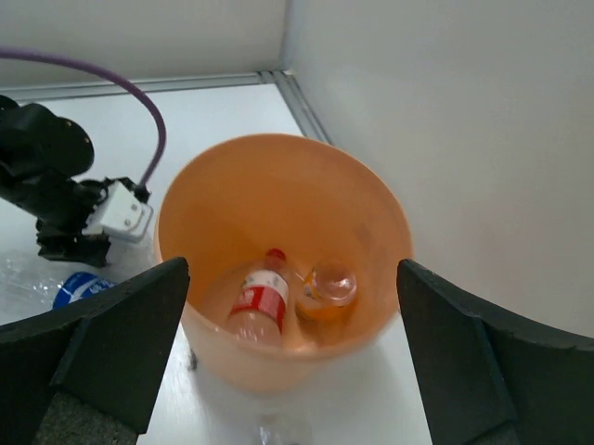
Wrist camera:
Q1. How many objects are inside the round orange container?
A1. Two objects

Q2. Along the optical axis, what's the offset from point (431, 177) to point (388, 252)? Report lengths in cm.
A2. -13.3

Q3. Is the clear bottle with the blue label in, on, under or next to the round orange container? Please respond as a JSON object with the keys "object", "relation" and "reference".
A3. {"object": "clear bottle with the blue label", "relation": "next to", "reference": "round orange container"}

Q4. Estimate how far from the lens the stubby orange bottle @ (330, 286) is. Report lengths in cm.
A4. 45.1

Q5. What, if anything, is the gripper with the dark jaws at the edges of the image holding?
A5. Nothing

